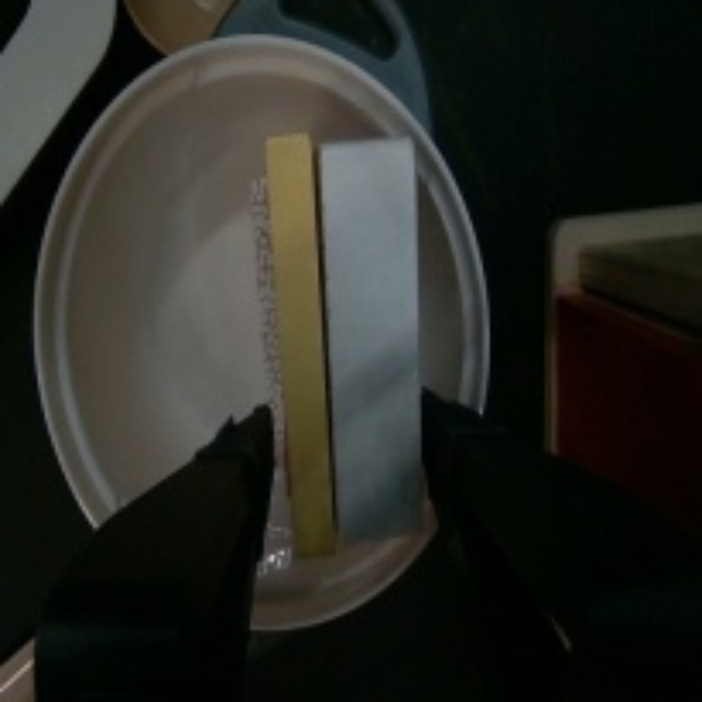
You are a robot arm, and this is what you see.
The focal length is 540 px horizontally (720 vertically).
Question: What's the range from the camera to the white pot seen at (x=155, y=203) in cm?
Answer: about 16.4 cm

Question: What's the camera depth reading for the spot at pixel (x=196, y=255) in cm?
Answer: about 18.6 cm

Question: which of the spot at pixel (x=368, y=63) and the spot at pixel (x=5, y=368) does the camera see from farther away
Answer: the spot at pixel (x=5, y=368)

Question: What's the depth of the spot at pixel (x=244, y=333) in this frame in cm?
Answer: about 19.3 cm

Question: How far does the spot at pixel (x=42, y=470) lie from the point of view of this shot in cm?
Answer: about 19.7 cm

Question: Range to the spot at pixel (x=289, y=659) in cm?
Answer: about 21.4 cm

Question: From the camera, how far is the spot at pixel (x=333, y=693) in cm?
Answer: about 21.8 cm

